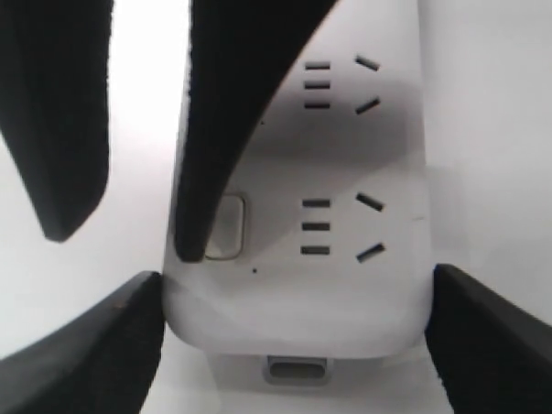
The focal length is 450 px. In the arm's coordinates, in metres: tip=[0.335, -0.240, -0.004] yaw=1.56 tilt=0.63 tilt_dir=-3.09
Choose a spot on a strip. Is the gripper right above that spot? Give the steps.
Strip: at (302, 303)
Going straight down, the gripper lands at: (297, 319)
Error right in the picture ≈ 0.001 m
Error up in the picture ≈ 0.003 m
Picture right, in the arm's axes = (cos(yaw), sin(yaw)) = (cos(1.56), sin(1.56)) = (0.011, 1.000)
Picture up, in the arm's axes = (-sin(yaw), cos(yaw)) = (-1.000, 0.011)
Move = error right × picture right + error up × picture up = 0.001 × (0.011, 1.000) + 0.003 × (-1.000, 0.011) = (-0.003, 0.001) m
Target = tip + move = (0.335, -0.240) + (-0.003, 0.001) = (0.332, -0.239) m
Distance to move = √((-0.003)² + 0.001²) = 0.003 m
Lined up (within 0.02 m)? 0.003 < 0.02, so yes
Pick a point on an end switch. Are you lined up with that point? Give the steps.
End switch: at (231, 226)
Going straight down, the gripper lands at: (297, 319)
Error right in the picture ≈ -0.017 m
Error up in the picture ≈ 0.023 m
Picture right, in the arm's axes = (cos(yaw), sin(yaw)) = (cos(1.56), sin(1.56)) = (0.011, 1.000)
Picture up, in the arm's axes = (-sin(yaw), cos(yaw)) = (-1.000, 0.011)
Move = error right × picture right + error up × picture up = -0.017 × (0.011, 1.000) + 0.023 × (-1.000, 0.011) = (-0.023, -0.017) m
Target = tip + move = (0.335, -0.240) + (-0.023, -0.017) = (0.312, -0.257) m
Distance to move = √((-0.023)² + (-0.017)²) = 0.029 m
Lined up (within 0.02 m)? 0.029 ≥ 0.02, so no
